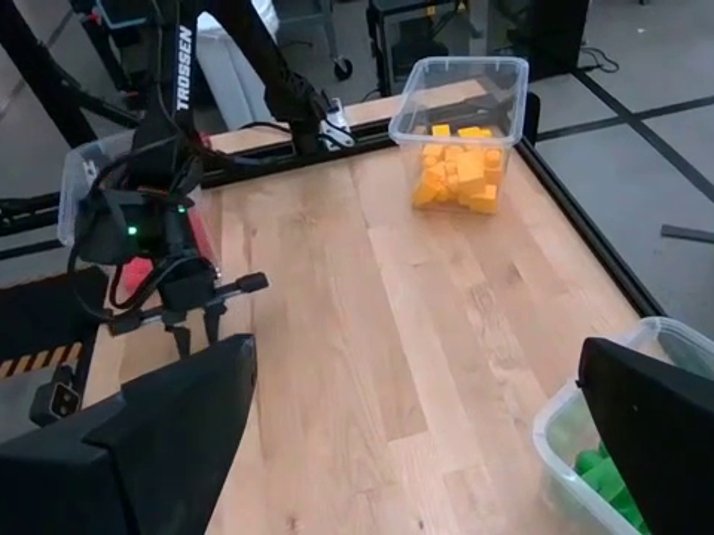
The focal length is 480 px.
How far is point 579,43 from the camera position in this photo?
2.634 meters

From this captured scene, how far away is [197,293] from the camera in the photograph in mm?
539

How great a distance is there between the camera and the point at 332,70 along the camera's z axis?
302.3 centimetres

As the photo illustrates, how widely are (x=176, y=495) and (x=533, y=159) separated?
83.9cm

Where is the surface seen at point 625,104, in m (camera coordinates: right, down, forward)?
(1.383, -0.839, 2.400)

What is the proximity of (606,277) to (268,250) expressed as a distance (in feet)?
1.649

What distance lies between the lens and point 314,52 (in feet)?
10.615

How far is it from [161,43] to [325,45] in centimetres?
304.0

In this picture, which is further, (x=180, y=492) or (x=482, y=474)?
(x=482, y=474)

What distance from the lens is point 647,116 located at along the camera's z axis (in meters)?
2.301

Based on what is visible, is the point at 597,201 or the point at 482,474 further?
the point at 597,201

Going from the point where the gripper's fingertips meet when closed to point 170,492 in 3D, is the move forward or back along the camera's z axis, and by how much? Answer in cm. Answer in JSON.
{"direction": "back", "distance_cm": 3.7}

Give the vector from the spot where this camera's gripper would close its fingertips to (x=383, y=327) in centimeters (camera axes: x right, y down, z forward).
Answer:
(2.0, 6.2, 53.3)

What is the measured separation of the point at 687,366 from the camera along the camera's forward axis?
0.413 m

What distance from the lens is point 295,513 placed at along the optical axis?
0.498m

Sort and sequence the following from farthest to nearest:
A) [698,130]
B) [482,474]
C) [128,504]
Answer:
[698,130]
[482,474]
[128,504]

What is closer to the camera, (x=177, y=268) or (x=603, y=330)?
(x=177, y=268)

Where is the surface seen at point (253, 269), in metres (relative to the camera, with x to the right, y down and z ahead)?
(-0.159, 0.004, 0.753)

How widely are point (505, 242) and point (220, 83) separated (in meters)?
2.195

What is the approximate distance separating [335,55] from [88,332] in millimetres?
2757

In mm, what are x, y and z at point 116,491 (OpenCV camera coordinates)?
(-29, 27, 59)

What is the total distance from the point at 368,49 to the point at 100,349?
301.8 centimetres

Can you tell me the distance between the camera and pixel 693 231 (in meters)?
1.744

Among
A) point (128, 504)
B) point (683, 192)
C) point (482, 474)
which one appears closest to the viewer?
point (128, 504)

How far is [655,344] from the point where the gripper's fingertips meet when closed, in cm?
40.5

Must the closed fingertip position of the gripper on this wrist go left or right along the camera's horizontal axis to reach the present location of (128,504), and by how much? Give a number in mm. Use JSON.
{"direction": "left", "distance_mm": 45}

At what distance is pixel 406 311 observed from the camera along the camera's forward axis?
0.652m
